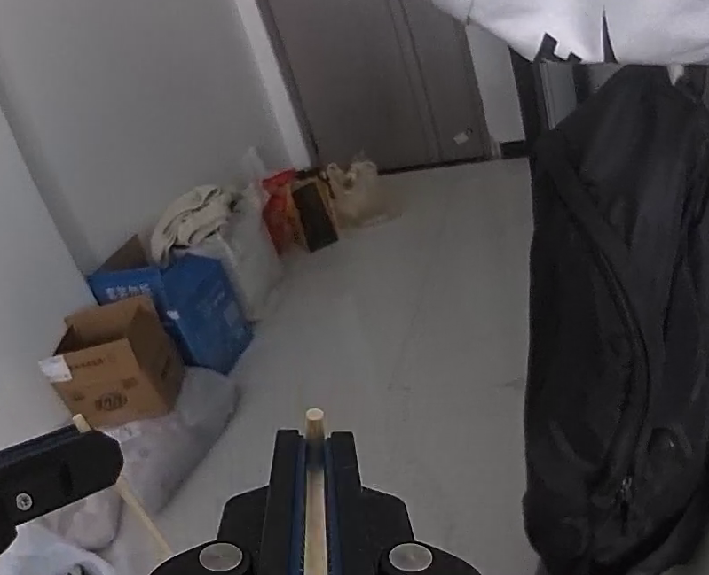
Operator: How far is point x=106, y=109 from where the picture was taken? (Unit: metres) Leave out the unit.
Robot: 1.43
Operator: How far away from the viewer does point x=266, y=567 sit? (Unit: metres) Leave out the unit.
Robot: 0.08
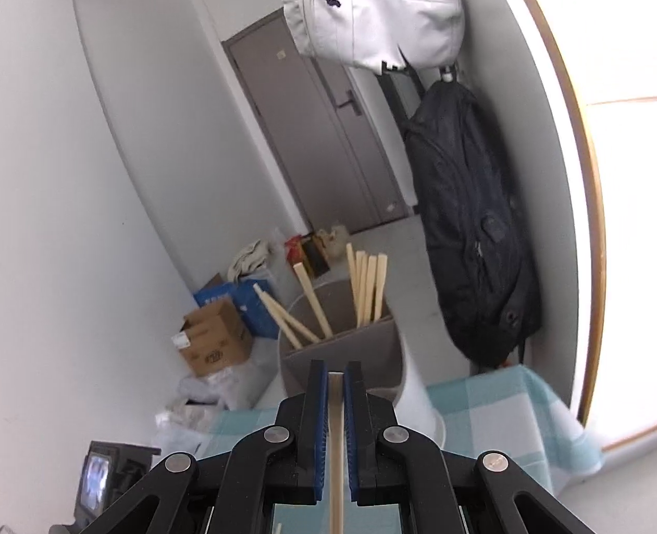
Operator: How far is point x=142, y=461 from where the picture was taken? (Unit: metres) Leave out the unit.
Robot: 0.16
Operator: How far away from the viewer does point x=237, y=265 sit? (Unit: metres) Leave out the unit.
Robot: 1.57
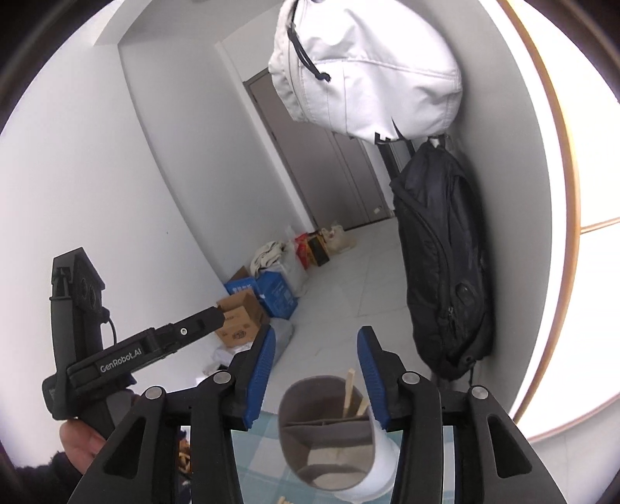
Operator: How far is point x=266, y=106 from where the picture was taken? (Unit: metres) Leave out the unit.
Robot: 2.04
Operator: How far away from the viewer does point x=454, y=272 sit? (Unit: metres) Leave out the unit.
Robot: 0.29
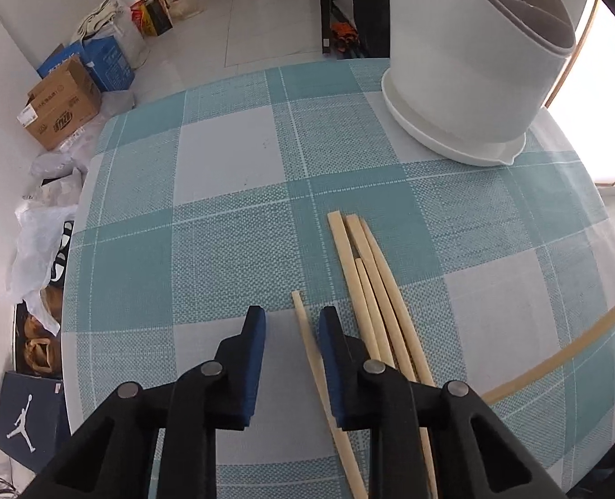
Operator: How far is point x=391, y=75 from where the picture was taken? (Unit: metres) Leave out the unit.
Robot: 0.15
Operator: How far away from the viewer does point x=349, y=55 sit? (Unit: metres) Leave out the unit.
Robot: 0.78
